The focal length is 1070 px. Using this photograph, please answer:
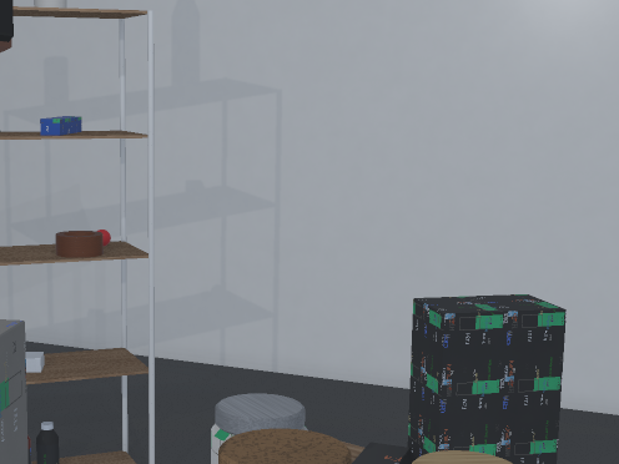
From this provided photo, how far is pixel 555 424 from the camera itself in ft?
2.848

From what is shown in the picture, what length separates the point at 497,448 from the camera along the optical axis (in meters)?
0.856

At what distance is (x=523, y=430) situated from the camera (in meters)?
0.861

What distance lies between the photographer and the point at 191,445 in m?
2.857

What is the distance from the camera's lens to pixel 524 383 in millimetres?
855

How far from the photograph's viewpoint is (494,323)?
84.0 cm

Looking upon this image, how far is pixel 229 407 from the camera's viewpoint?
2.668 feet

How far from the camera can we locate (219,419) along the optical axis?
80.4 cm
